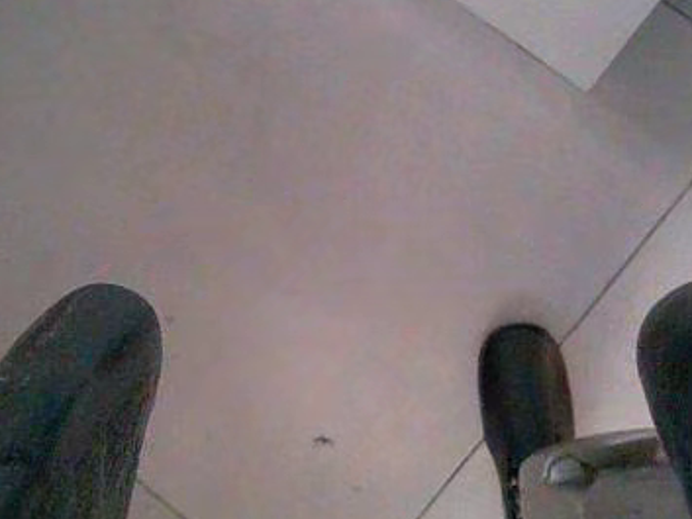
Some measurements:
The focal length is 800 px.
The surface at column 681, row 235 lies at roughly 601mm from the camera.
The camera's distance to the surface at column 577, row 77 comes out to 584mm.
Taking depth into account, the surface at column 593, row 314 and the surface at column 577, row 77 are 179mm apart.
